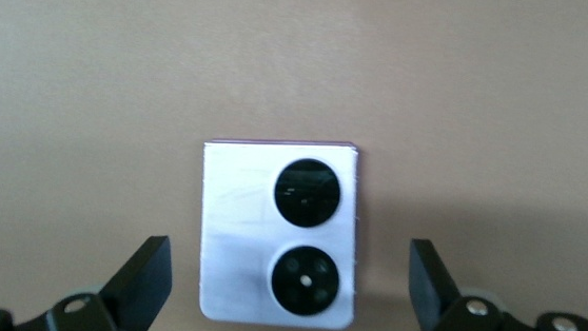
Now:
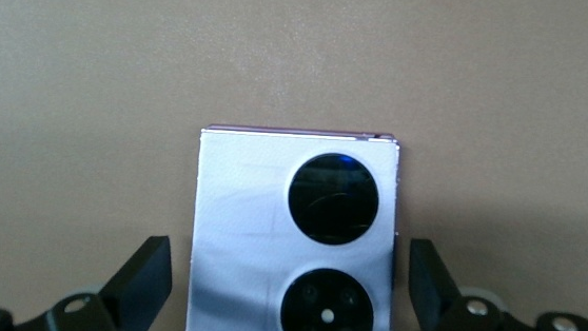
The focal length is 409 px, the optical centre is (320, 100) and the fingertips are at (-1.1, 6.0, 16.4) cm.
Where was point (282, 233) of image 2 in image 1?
[270, 220]
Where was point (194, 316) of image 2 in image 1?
[205, 285]
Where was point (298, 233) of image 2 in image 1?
[282, 219]
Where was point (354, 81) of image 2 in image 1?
[323, 100]
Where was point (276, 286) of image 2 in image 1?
[267, 259]
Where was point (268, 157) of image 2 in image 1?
[257, 163]
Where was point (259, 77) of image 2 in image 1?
[249, 99]
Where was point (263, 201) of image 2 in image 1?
[255, 197]
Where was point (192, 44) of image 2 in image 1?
[194, 74]
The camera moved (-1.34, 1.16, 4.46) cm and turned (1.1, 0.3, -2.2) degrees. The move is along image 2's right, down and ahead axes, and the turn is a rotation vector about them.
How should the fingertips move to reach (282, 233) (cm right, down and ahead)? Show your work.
In image 1: (270, 220)
Lens distortion: small
Without the rotation = (270, 220) rotated by (-1.1, -0.3, 2.2) degrees = (263, 227)
Disparity in x = 263 - 282 = -19 px
Pixels from centre = 263 - 320 = -57 px
Depth = (focal length * move right - pixels from centre * move ahead) / disparity = (409 * (-1.34) - (-57) * 4.46) / (-19) = (-548.06 - (-254.22)) / (-19) = -293.84 / (-19) = 15.5 cm
Right of the camera = (x - centre x) * depth / focal length = (282 - 320) * 15.5 / 409 = -1.4 cm
Down from the camera = (y - centre y) * depth / focal length = (233 - 100) * 15.5 / 409 = 5.0 cm
Offset = (right, down, depth) - fingertips = (-1.4, 5.0, 15.5) - (-1.1, 6.0, 16.4) = (-0.3, -1.0, -0.9) cm
Between the fingers? maybe
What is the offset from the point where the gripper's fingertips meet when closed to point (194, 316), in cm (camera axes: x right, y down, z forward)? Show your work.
In image 1: (205, 285)
Lens distortion: small
Without the rotation = (205, 285) rotated by (-1.1, -0.3, 2.2) degrees = (194, 290)
Disparity in y = 290 - 316 = -26 px
Pixels from centre = 290 - 100 = 190 px
Depth = (focal length * move down - pixels from centre * move ahead) / disparity = (409 * 1.16 - 190 * 4.46) / (-26) = (474.44 - 847.4) / (-26) = -372.96 / (-26) = 14.3 cm
Right of the camera = (x - centre x) * depth / focal length = (194 - 320) * 14.3 / 409 = -4.4 cm
Down from the camera = (y - centre y) * depth / focal length = (316 - 100) * 14.3 / 409 = 7.6 cm
Offset = (right, down, depth) - fingertips = (-4.4, 7.6, 14.3) - (-1.1, 6.0, 16.4) = (-3.3, 1.6, -2.1) cm
Between the fingers? maybe
